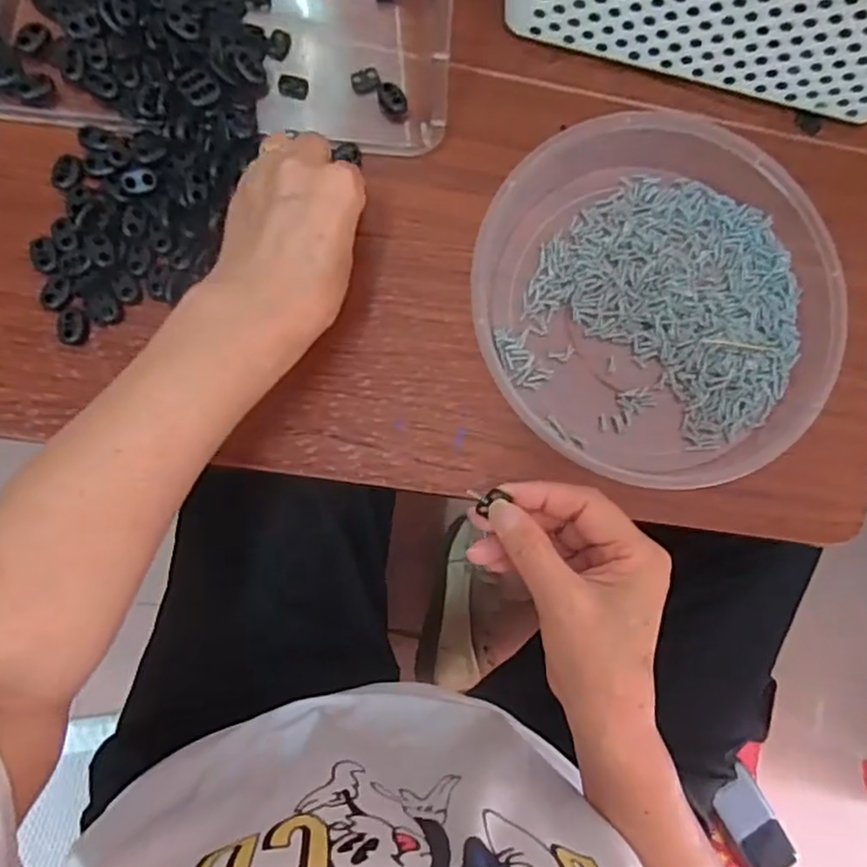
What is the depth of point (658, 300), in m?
0.42
